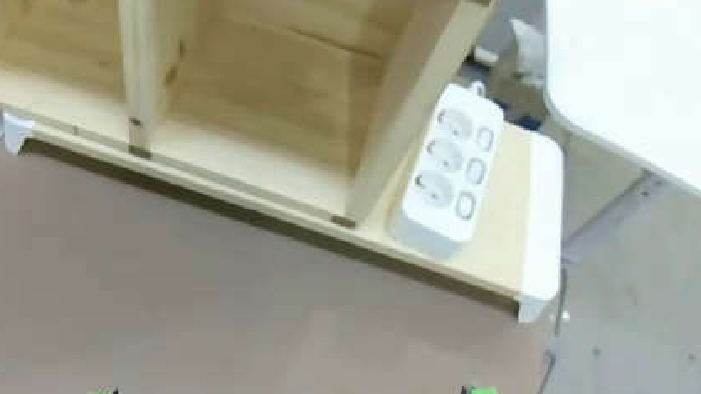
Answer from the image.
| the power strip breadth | 6.8 centimetres |
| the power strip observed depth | 54.0 centimetres |
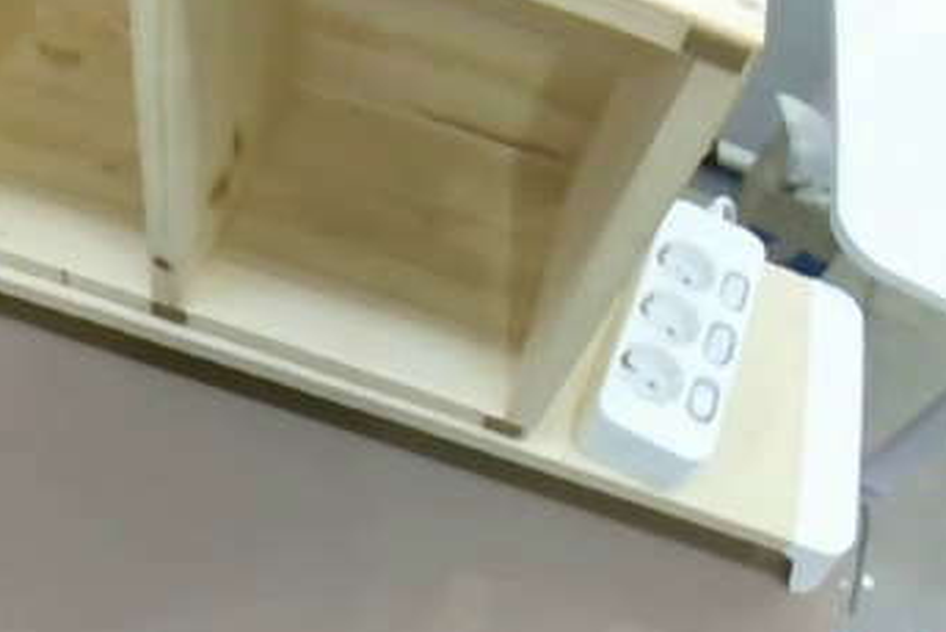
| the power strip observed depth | 54.1 centimetres |
